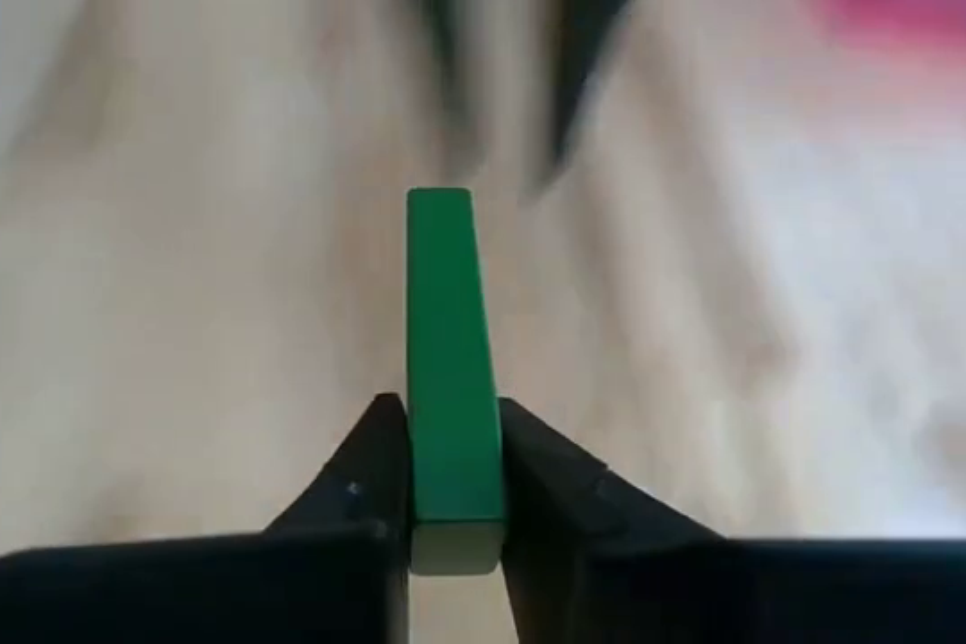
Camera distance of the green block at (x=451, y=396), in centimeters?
The depth is 8.9cm.
